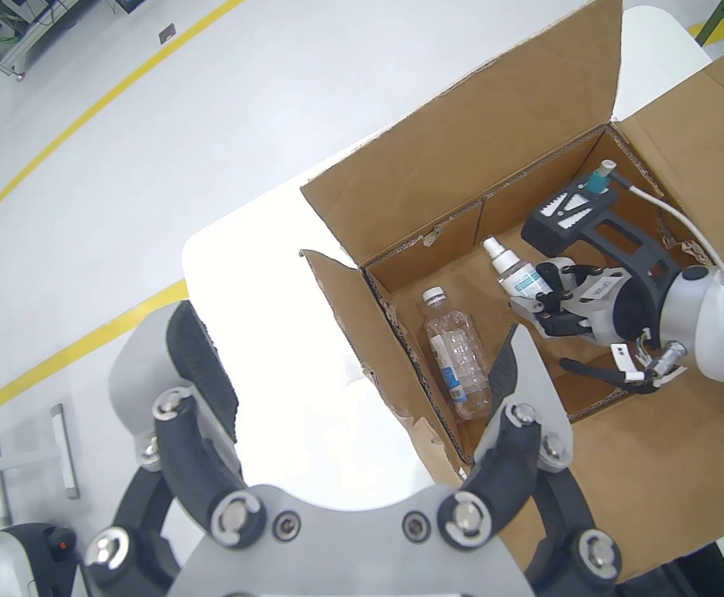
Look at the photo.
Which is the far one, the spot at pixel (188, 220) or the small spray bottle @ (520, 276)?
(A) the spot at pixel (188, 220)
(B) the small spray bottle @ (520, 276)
A
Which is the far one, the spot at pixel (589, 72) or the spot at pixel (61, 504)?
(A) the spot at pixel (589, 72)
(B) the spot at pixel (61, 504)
B
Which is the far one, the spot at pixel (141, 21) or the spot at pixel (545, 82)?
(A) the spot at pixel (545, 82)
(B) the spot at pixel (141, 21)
B
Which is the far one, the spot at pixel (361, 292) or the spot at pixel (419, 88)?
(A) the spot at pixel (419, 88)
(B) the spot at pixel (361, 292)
A
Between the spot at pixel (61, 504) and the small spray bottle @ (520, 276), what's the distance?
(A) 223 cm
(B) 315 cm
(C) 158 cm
A
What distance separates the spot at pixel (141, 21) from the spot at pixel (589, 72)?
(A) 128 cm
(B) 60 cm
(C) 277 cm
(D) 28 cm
C
